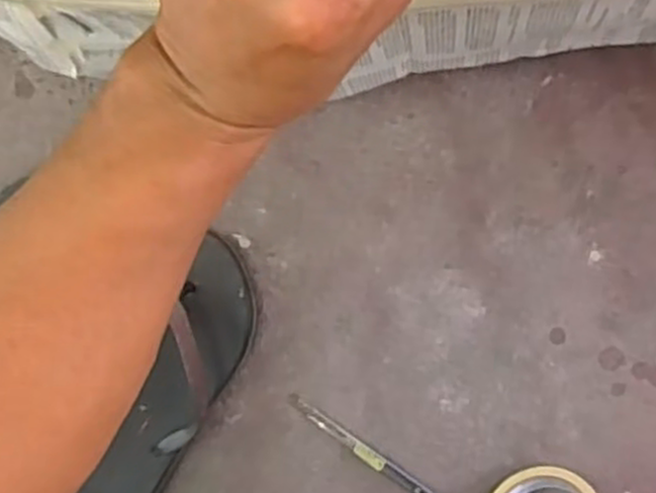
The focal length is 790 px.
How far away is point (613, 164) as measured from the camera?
2.018 feet

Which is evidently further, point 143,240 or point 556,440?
point 556,440

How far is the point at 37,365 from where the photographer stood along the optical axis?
282mm

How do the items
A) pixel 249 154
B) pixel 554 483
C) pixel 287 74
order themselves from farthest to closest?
pixel 554 483 → pixel 249 154 → pixel 287 74

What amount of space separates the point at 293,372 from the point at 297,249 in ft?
0.339

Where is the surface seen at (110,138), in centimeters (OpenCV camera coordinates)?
(-7.6, -3.7, 28.7)

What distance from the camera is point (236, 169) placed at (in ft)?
0.979

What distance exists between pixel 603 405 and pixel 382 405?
181 mm

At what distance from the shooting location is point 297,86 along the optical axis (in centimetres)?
27.1

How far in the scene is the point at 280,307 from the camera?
665mm

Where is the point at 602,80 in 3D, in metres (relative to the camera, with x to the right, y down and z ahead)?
(0.214, -0.127, 0.615)

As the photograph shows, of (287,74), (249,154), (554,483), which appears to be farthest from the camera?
(554,483)

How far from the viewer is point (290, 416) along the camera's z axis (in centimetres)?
66.6

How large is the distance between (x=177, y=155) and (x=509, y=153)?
39.7 centimetres

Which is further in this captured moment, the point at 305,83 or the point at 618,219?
the point at 618,219

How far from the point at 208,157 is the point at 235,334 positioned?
38.4 cm

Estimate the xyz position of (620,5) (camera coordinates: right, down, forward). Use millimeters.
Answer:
(169, -137, 461)

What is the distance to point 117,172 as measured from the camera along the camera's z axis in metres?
0.284

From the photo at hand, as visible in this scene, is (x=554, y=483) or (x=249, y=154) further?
(x=554, y=483)

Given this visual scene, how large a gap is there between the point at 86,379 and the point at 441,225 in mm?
399

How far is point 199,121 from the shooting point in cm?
28.6

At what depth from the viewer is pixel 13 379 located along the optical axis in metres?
0.278

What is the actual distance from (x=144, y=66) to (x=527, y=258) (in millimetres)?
413
